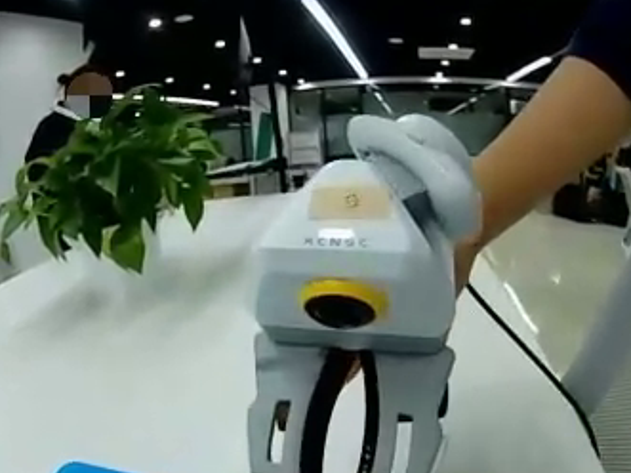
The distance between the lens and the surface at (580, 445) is 9 inches.
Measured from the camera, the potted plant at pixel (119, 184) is 20 inches away.
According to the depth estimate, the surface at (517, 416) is 11 inches from the camera.
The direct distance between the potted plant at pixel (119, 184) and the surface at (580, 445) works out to 24 inches.
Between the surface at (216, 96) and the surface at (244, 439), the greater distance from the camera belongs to the surface at (216, 96).
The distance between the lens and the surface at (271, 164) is 81 inches.
